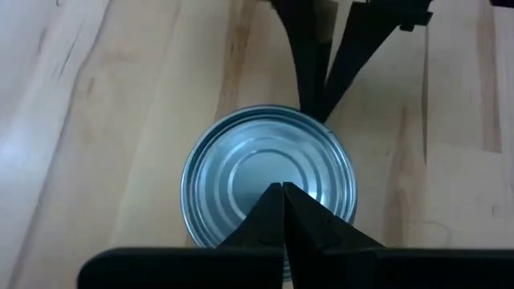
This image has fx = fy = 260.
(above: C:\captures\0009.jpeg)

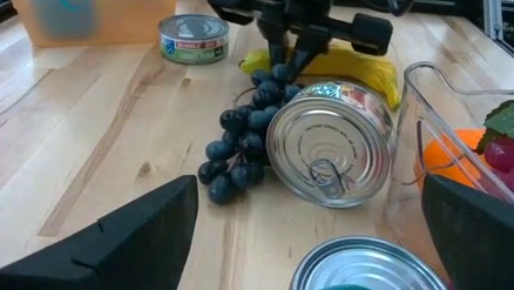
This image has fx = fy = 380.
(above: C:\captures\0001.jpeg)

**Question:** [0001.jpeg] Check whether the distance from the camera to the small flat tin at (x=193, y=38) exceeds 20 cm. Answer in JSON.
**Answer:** {"answer": true}

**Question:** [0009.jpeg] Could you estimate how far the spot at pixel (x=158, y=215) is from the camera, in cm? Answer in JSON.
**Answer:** {"answer_cm": 15.1}

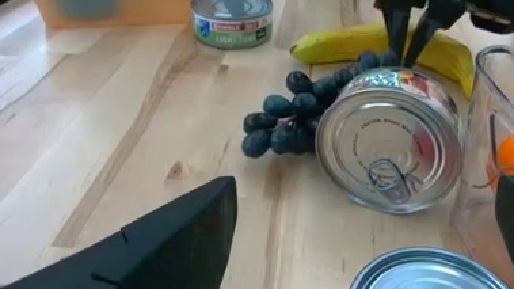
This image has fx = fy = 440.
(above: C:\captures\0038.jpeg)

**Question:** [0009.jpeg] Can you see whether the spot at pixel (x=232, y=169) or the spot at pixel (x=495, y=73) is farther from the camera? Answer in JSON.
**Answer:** {"answer": "spot at pixel (x=495, y=73)"}

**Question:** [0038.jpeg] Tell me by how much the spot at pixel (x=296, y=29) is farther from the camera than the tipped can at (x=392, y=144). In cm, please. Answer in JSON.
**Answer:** {"answer_cm": 25.9}

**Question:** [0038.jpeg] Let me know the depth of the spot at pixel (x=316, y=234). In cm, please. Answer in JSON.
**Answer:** {"answer_cm": 26.0}

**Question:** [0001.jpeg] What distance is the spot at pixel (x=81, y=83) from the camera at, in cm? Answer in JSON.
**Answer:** {"answer_cm": 40.5}

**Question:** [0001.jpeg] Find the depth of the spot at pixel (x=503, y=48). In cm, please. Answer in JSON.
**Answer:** {"answer_cm": 57.5}

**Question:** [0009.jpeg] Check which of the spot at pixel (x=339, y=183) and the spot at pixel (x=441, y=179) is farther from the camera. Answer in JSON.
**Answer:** {"answer": "spot at pixel (x=441, y=179)"}

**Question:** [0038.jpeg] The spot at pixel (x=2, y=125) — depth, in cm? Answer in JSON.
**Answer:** {"answer_cm": 35.6}

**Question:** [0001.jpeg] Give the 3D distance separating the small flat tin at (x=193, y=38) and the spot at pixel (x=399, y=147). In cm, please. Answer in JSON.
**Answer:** {"answer_cm": 26.3}

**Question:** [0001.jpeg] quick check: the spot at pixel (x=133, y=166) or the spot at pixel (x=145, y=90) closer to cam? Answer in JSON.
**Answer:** {"answer": "spot at pixel (x=133, y=166)"}

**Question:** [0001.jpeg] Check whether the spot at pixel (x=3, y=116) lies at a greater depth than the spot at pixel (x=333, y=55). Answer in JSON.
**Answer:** {"answer": false}

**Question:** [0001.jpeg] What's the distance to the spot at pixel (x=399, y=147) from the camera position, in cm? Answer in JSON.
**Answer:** {"answer_cm": 32.7}

